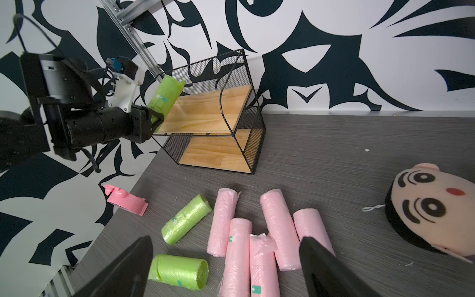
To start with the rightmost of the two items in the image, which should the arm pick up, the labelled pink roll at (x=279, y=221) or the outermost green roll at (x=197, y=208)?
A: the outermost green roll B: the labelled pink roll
B
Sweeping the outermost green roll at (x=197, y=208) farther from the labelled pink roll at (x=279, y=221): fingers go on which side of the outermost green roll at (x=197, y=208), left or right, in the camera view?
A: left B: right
B
